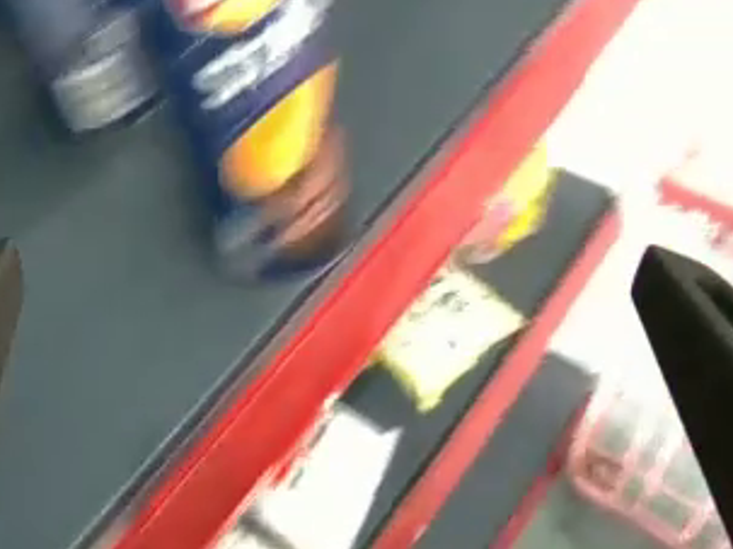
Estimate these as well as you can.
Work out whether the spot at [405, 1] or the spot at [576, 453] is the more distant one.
spot at [576, 453]
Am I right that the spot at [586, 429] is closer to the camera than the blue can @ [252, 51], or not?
nope
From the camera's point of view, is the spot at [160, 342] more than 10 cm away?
yep
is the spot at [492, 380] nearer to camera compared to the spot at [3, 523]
nope
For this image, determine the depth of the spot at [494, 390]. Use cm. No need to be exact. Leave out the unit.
77
